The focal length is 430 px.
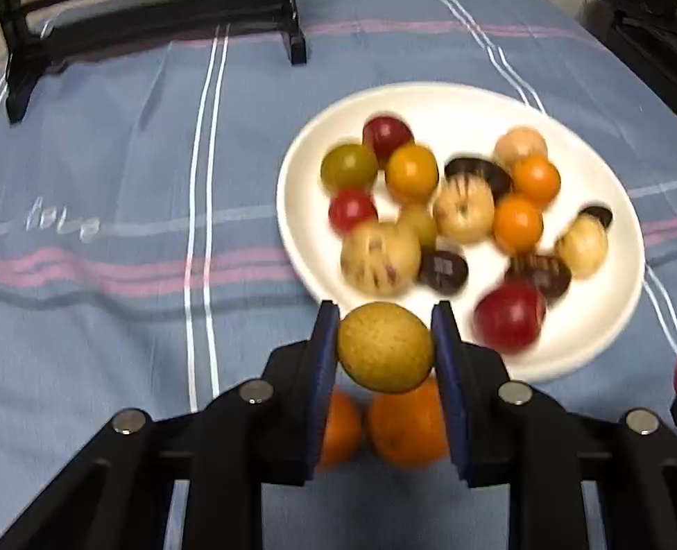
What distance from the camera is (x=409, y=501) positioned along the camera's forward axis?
0.192 meters

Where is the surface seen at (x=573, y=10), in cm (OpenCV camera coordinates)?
(74.6, -82.5, 101.4)

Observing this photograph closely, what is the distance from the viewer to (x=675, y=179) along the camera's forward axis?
30.8cm

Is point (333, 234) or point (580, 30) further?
point (580, 30)

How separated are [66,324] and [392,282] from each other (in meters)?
0.205

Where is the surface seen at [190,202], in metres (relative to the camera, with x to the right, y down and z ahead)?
(-0.108, -0.049, 0.293)

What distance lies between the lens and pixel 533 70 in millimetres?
393

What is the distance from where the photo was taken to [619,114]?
357 millimetres

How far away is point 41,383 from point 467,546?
0.254m

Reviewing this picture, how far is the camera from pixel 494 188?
276mm

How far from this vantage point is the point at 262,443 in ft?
0.249

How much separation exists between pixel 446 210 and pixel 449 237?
1.8 centimetres

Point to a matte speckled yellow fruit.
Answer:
(384,347)

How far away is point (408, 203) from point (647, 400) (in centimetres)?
20.9

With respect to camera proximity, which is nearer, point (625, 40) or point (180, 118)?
point (180, 118)

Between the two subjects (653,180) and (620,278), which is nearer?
(620,278)

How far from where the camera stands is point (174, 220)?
11.19 inches

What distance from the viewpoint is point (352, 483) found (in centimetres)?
19.9
